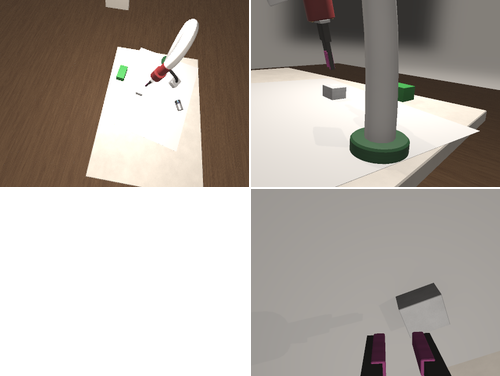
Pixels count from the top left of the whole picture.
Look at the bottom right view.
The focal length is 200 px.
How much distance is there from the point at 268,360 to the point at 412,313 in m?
0.206

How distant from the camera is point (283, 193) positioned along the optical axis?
7.75 inches

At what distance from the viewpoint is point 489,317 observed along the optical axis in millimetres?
263

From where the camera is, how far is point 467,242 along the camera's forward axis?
220 millimetres

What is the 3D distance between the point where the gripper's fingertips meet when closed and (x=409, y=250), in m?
0.101

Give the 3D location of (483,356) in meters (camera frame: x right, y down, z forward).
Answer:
(0.161, 0.111, 0.293)

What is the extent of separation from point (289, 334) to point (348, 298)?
92 millimetres

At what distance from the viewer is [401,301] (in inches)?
9.14

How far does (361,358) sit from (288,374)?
0.107 meters

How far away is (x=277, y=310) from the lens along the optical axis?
25.1 cm

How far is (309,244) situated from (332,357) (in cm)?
15.8

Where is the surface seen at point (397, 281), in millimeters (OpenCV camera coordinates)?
(26, -2, 238)

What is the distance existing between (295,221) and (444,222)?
15.2cm

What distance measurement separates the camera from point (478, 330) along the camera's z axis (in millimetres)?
272

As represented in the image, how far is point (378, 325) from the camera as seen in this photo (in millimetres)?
264

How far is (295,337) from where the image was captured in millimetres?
268

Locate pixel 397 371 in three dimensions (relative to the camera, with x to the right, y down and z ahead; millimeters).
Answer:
(33, 133, 300)

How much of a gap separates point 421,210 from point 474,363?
241mm

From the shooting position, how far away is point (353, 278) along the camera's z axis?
23.5 centimetres
